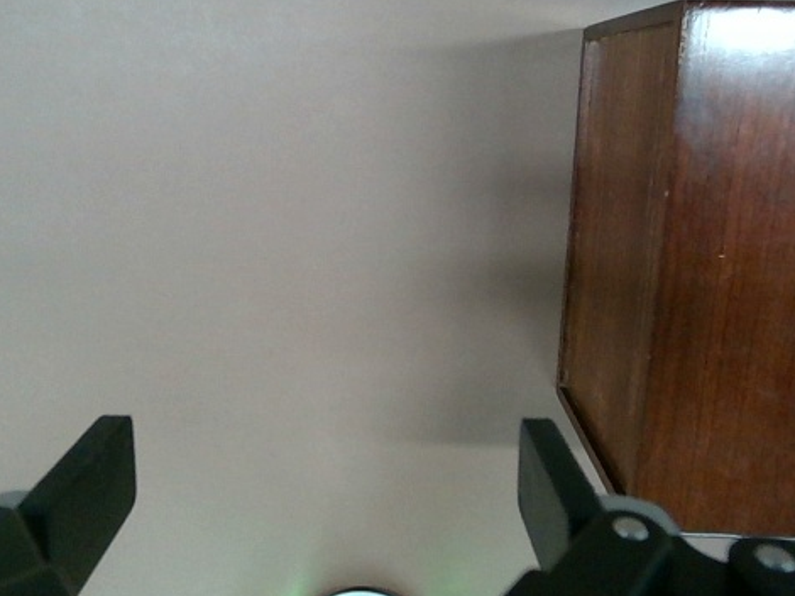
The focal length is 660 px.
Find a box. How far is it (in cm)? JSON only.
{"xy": [743, 266], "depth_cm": 39.9}
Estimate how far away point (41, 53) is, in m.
0.608
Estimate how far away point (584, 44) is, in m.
0.581
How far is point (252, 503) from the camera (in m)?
0.681
